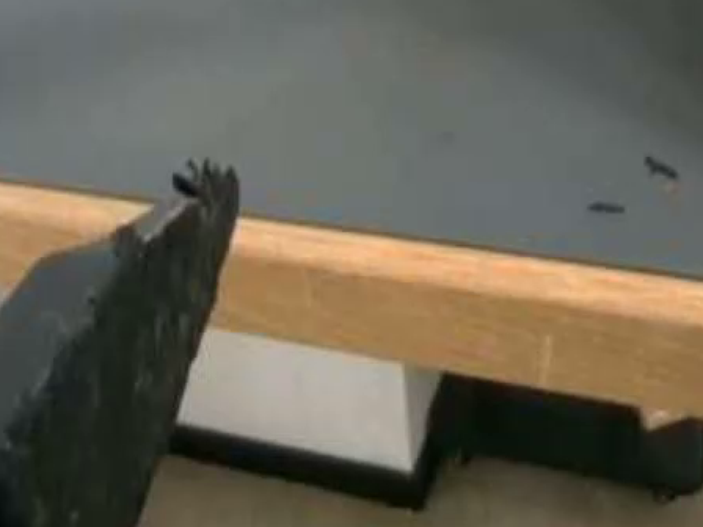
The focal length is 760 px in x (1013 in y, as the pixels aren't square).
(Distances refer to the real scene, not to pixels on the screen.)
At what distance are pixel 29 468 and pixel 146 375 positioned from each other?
0.076 feet

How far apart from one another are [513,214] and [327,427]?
41.70 inches

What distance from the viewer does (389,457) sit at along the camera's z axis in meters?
1.243

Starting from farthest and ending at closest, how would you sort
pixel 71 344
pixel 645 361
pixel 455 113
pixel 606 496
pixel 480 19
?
pixel 606 496
pixel 480 19
pixel 455 113
pixel 645 361
pixel 71 344

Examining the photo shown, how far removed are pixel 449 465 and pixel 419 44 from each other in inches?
38.31

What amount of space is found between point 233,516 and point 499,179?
108.8 centimetres

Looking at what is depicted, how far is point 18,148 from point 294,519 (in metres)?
0.976

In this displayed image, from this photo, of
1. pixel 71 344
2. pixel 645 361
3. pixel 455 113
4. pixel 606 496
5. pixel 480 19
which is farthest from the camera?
pixel 606 496

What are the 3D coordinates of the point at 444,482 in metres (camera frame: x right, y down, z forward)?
(0.153, 0.262, 1.232)

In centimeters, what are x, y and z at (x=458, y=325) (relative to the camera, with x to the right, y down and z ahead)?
(3.3, 1.4, 23.0)

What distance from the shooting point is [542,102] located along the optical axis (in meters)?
0.293

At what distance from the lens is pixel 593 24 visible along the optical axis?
1.122ft

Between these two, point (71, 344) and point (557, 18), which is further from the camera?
point (557, 18)

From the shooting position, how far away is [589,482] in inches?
46.27

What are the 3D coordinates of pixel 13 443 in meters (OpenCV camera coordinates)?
(-0.032, 0.013, 0.082)

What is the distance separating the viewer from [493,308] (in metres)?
0.223

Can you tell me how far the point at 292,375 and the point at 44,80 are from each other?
916mm

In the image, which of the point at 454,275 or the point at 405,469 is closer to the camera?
the point at 454,275

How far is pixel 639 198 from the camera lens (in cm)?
23.5

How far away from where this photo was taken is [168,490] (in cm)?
133.4

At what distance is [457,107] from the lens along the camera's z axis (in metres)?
0.298

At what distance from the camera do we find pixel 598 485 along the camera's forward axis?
45.93 inches
